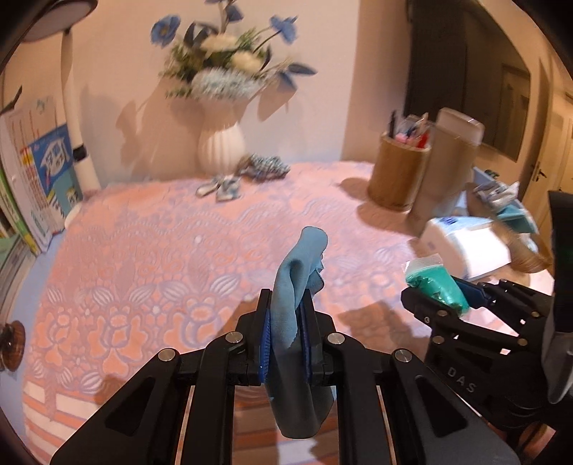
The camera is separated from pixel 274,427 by 12 cm.
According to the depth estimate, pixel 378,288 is 23 cm from the camera.
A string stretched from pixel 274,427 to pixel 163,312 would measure 15 cm.
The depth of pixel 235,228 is 30 cm.
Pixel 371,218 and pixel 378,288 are 14 cm apart.
